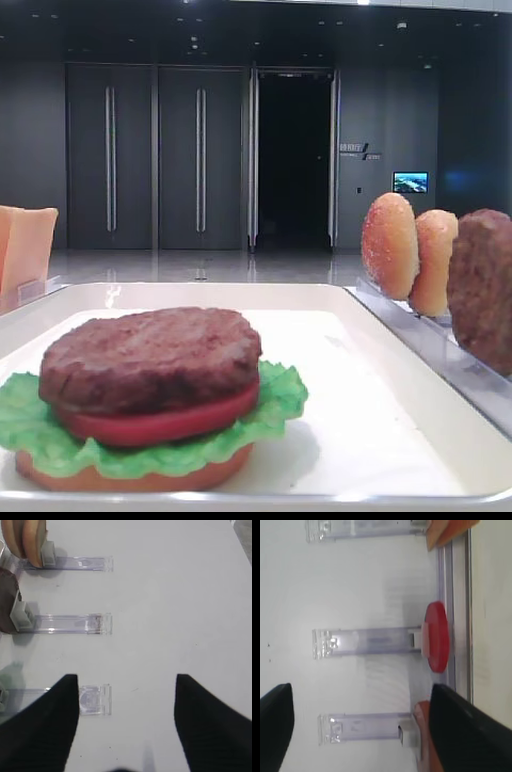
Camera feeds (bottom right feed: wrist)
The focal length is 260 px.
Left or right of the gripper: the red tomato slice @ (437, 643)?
Right, I think.
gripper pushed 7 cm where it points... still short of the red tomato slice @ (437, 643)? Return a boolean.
true
